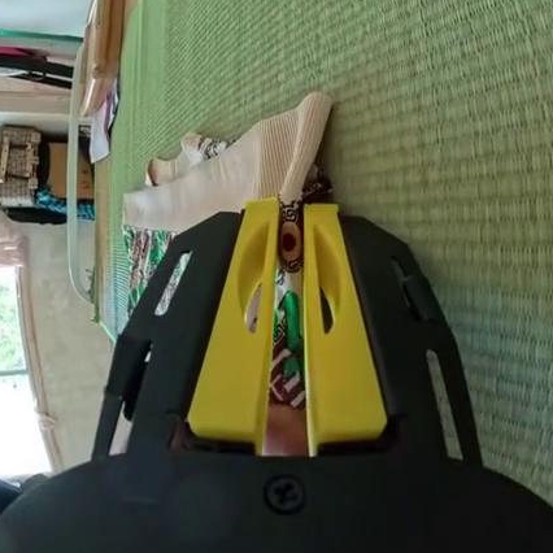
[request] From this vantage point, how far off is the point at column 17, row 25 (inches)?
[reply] about 36.4 inches
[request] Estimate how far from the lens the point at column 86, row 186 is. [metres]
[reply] about 2.436 metres
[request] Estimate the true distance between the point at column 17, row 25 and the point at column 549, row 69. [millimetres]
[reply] about 1591 millimetres
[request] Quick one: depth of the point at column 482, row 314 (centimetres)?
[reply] about 12.4 centimetres
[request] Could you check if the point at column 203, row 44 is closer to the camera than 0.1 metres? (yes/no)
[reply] no
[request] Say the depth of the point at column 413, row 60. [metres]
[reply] about 0.131 metres
